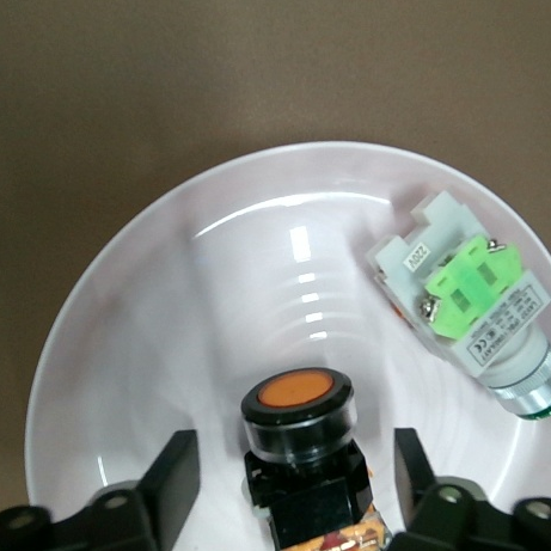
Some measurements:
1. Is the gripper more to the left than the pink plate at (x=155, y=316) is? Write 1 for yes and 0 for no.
0
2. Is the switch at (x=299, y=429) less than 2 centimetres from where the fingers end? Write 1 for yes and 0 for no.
0
